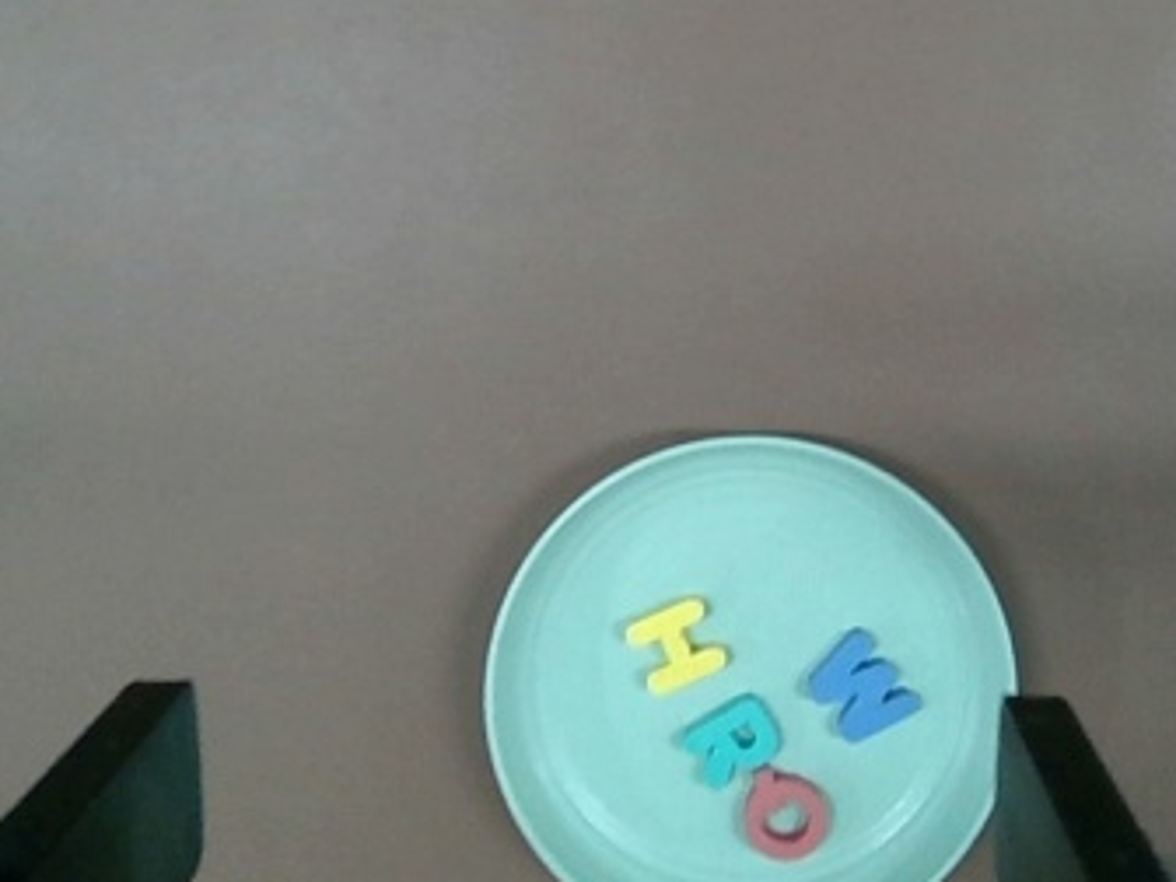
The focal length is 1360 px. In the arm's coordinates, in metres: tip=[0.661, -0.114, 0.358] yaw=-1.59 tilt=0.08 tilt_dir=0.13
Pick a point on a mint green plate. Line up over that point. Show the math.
Mint green plate: at (803, 547)
Where the gripper would land: (674, 404)
Offset right in the picture ~ 0.049 m
Offset up in the picture ~ -0.056 m
Picture right, in the arm's axes = (cos(yaw), sin(yaw)) = (cos(-1.59), sin(-1.59)) = (-0.019, -1.000)
Picture up, in the arm's axes = (-sin(yaw), cos(yaw)) = (1.000, -0.019)
Move = offset right * picture right + offset up * picture up = 0.049 * (-0.019, -1.000) + (-0.056) * (1.000, -0.019) = (-0.057, -0.048) m
New position = tip + move = (0.661, -0.114) + (-0.057, -0.048) = (0.604, -0.162) m
Length of the move = sqrt((-0.057)**2 + (-0.048)**2) = 0.075 m
Already lined up (within 0.02 m)? 0.075 >= 0.02, so no
